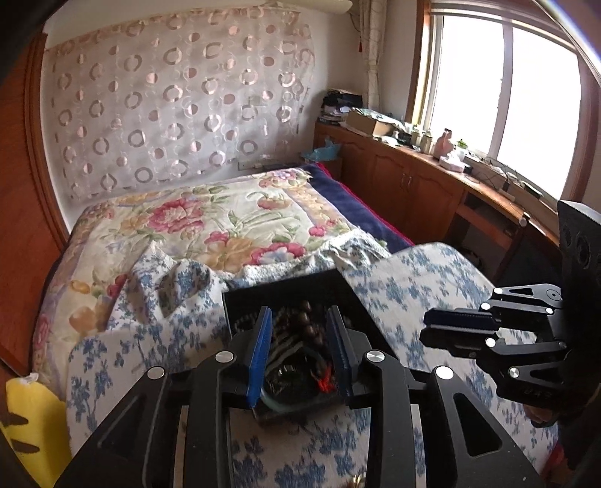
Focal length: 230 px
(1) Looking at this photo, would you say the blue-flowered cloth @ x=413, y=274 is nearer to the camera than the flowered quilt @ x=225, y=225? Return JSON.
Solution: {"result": true}
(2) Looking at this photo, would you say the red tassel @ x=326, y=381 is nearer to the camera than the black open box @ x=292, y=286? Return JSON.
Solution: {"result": true}
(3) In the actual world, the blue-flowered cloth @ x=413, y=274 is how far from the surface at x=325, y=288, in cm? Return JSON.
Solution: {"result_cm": 17.1}
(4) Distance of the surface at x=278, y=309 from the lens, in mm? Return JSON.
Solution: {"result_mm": 253}
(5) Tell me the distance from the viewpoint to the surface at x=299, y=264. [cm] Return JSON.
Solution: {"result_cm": 69.0}
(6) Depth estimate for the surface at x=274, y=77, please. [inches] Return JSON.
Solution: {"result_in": 58.4}
